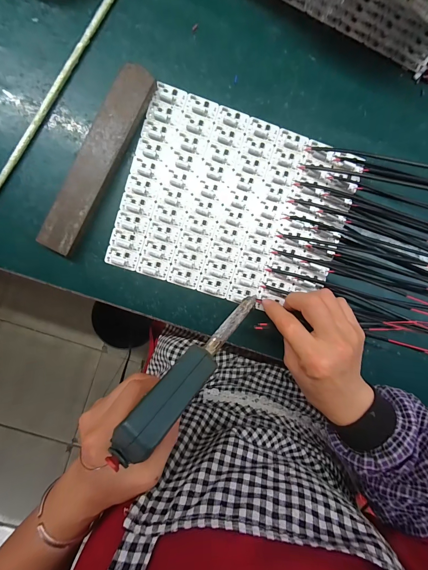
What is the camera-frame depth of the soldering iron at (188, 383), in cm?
22.1
